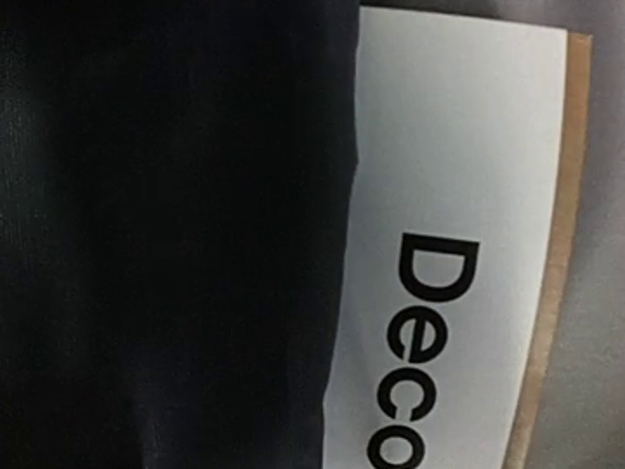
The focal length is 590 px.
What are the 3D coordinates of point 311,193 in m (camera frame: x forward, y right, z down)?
(0.122, 0.000, -0.008)

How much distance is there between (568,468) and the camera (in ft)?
0.44

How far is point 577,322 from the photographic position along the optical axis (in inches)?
5.18

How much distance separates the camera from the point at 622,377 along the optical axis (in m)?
0.13

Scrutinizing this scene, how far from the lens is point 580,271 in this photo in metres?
0.13

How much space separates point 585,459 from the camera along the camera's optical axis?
133mm

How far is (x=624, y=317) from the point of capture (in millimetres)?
130

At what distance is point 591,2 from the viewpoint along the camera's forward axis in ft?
0.42

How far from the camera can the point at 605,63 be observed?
12.9cm

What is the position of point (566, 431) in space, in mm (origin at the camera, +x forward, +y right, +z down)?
(133, 63, 49)

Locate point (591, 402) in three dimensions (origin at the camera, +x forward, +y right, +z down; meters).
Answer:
(0.132, 0.069, 0.042)

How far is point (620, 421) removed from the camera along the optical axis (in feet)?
0.43
